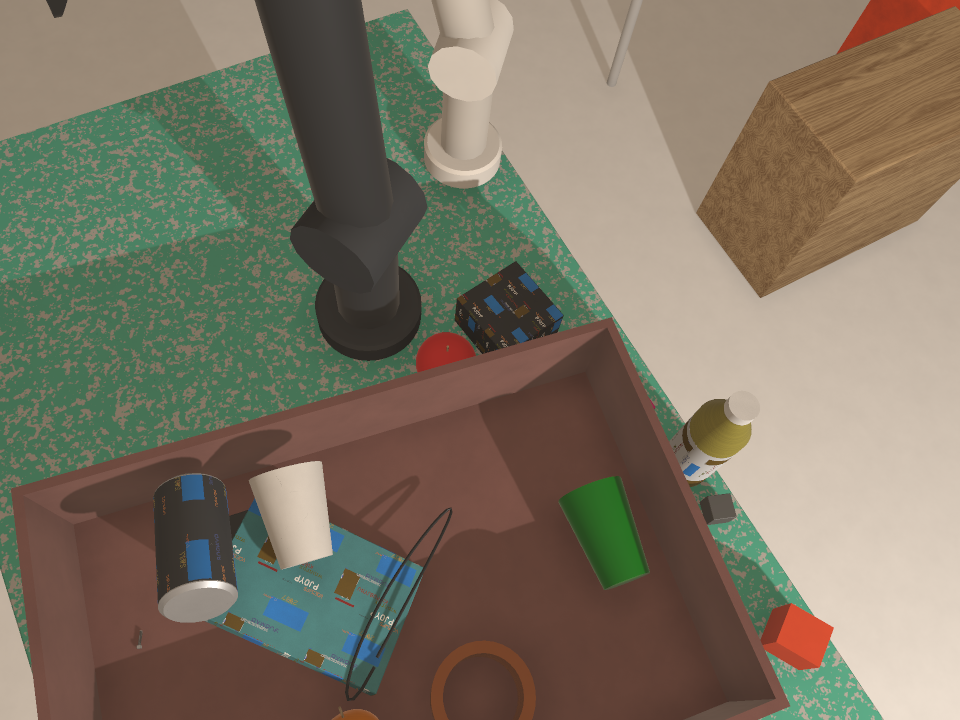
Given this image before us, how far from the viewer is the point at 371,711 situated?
0.769 meters

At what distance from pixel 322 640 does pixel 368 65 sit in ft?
1.681

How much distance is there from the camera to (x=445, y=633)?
0.805 meters

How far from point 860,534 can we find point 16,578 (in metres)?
1.661

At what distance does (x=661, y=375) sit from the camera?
1.911 meters

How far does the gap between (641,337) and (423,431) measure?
1162 millimetres

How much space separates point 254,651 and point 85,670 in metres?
0.153

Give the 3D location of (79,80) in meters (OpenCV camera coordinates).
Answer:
(-1.086, -0.758, 2.145)

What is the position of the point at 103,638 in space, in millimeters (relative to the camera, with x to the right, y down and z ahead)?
(-370, 274, 778)

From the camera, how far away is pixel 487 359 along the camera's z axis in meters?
0.806

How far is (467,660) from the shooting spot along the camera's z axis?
795mm

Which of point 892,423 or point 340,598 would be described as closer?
point 340,598

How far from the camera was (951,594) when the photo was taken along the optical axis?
174.2cm

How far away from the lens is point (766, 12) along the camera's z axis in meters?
2.460

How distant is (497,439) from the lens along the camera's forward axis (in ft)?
2.937

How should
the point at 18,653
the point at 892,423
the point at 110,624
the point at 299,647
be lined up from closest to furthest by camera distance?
the point at 299,647, the point at 110,624, the point at 18,653, the point at 892,423

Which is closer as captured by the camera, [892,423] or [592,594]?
[592,594]
